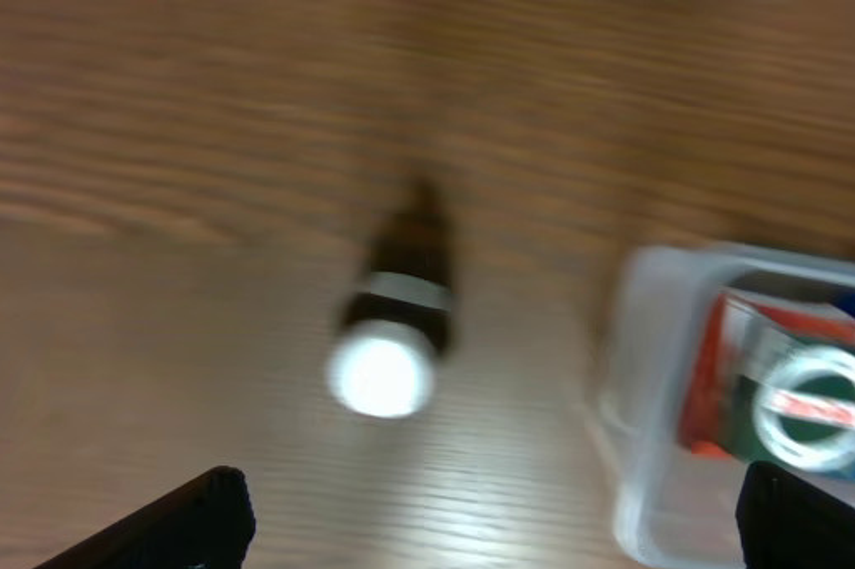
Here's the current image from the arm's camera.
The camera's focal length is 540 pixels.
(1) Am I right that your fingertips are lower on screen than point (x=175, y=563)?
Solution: No.
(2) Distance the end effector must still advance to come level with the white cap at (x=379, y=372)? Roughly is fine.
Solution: 8 centimetres or so.
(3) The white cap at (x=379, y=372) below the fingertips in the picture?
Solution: No.
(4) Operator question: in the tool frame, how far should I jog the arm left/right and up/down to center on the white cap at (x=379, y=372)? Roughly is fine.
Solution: It's 3 centimetres left and 3 centimetres down in the gripper's frame.
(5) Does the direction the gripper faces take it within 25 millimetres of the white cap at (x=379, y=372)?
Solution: No
